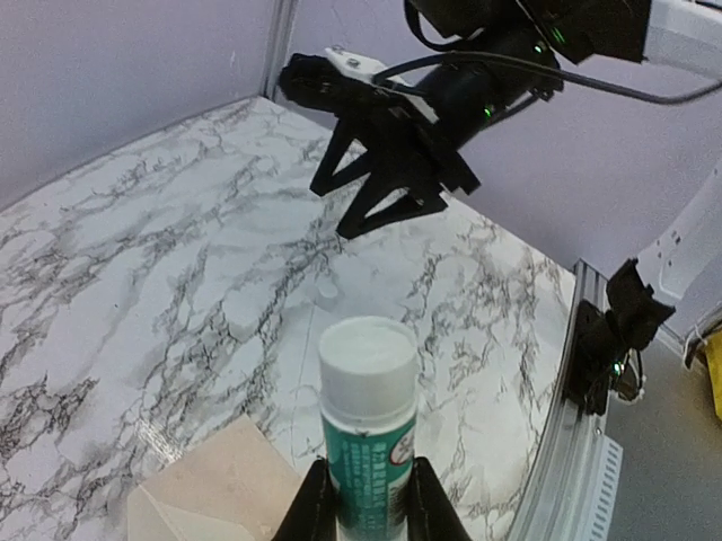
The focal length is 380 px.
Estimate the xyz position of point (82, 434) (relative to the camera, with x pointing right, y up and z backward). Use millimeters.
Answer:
(-240, -131, -240)

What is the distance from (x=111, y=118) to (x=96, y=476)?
510 mm

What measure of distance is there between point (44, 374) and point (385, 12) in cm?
71.2

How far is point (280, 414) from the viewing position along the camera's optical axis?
31.1cm

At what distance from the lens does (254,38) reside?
2.059 ft

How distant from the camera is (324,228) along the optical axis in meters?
0.485

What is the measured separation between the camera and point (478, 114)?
0.755ft

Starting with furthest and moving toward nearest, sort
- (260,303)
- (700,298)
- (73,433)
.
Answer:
(700,298)
(260,303)
(73,433)

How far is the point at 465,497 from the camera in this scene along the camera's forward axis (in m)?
0.299

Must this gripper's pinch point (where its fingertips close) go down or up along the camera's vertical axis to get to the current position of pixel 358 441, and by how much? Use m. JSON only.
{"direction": "up", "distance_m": 0.023}

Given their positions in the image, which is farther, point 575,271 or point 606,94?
point 575,271

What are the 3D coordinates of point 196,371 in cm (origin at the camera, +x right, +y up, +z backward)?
(-15.5, -8.4, -31.4)

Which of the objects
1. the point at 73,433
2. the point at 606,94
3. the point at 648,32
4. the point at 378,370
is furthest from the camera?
the point at 606,94

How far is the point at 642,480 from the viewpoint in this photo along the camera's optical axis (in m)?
0.346

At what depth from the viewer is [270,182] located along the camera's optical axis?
20.51 inches

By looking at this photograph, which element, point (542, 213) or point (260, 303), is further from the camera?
point (542, 213)

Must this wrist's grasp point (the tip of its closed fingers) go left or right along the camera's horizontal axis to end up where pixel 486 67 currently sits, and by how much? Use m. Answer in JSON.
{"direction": "right", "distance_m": 0.077}

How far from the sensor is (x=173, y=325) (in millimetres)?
336

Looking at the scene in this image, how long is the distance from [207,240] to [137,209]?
0.376 ft

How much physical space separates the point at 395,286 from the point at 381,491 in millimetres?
379

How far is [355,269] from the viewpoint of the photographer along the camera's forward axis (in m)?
0.451

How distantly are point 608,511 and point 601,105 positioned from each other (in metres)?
0.561

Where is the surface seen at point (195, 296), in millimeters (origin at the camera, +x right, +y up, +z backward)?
(-177, -19, -364)

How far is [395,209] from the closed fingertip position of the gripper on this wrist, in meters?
0.201

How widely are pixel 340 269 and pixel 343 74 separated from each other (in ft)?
0.921

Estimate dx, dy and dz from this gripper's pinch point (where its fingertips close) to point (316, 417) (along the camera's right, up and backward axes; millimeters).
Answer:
(-46, -70, -226)

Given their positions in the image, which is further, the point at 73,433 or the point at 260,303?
the point at 260,303
